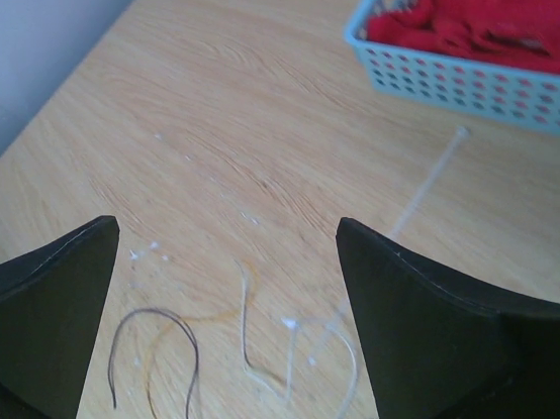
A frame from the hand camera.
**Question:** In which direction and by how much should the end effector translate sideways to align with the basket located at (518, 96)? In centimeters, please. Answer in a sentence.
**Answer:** The lateral move that lines the hand up with the basket located at (518, 96) is 21.3 cm right.

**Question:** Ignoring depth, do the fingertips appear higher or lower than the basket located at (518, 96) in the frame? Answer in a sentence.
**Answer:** In the frame, the fingertips appear lower than the basket located at (518, 96).

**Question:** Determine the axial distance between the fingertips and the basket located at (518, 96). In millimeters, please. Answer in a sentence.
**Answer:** Moving straight along its axis, the tool tip reaches the level of the basket located at (518, 96) after 153 mm.

